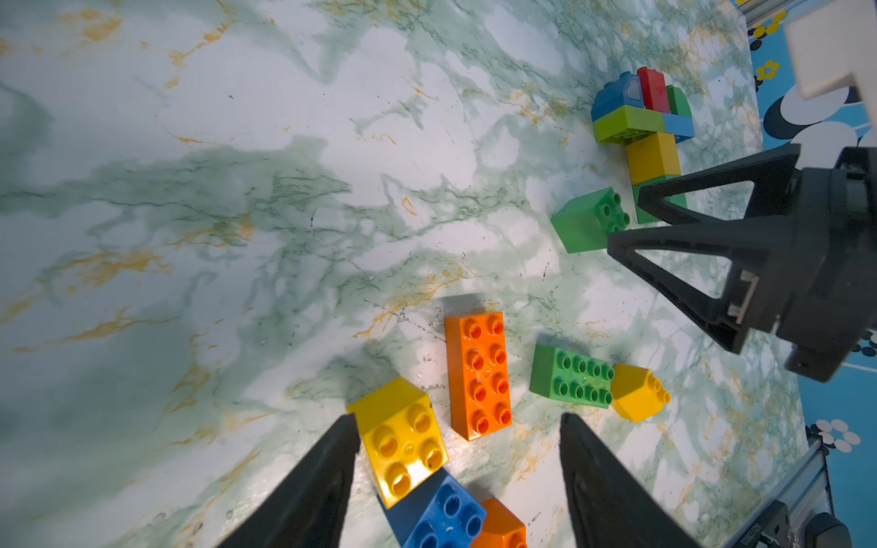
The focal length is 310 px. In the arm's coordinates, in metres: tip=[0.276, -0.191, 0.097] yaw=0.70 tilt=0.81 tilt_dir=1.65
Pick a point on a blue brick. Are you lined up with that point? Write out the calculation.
Blue brick: at (441, 518)
Spot straight below the gripper: (370, 380)
Error right in the image ≈ 0.024 m
Error up in the image ≈ -0.052 m
Image right, in the arm's axes = (cos(yaw), sin(yaw)) = (cos(0.70), sin(0.70)) = (0.765, 0.644)
Image up, in the arm's axes = (-sin(yaw), cos(yaw)) = (-0.644, 0.765)
Move = error right · image right + error up · image up = 0.024 · (0.765, 0.644) + (-0.052) · (-0.644, 0.765) = (0.052, -0.024) m
New position = tip + move = (0.276, -0.191) + (0.052, -0.024) = (0.328, -0.215) m
Distance to move = √(0.052² + (-0.024)²) = 0.057 m
Lined up (within 0.02 m)? 0.057 ≥ 0.02, so no
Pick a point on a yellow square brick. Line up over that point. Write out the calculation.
Yellow square brick: at (404, 441)
Spot straight below the gripper: (370, 380)
Error right in the image ≈ 0.004 m
Error up in the image ≈ -0.018 m
Image right, in the arm's axes = (cos(yaw), sin(yaw)) = (cos(0.70), sin(0.70)) = (0.765, 0.644)
Image up, in the arm's axes = (-sin(yaw), cos(yaw)) = (-0.644, 0.765)
Move = error right · image right + error up · image up = 0.004 · (0.765, 0.644) + (-0.018) · (-0.644, 0.765) = (0.015, -0.011) m
New position = tip + move = (0.276, -0.191) + (0.015, -0.011) = (0.291, -0.202) m
Distance to move = √(0.015² + (-0.011)²) = 0.019 m
Already lined up (within 0.02 m)? 0.019 < 0.02, so yes
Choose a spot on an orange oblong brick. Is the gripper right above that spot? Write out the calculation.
Orange oblong brick: at (478, 374)
Spot straight below the gripper: (370, 380)
Error right in the image ≈ 0.058 m
Error up in the image ≈ 0.001 m
Image right, in the arm's axes = (cos(yaw), sin(yaw)) = (cos(0.70), sin(0.70)) = (0.765, 0.644)
Image up, in the arm's axes = (-sin(yaw), cos(yaw)) = (-0.644, 0.765)
Move = error right · image right + error up · image up = 0.058 · (0.765, 0.644) + 0.001 · (-0.644, 0.765) = (0.044, 0.038) m
New position = tip + move = (0.276, -0.191) + (0.044, 0.038) = (0.320, -0.153) m
Distance to move = √(0.044² + 0.038²) = 0.058 m
Lined up (within 0.02 m)? 0.058 ≥ 0.02, so no
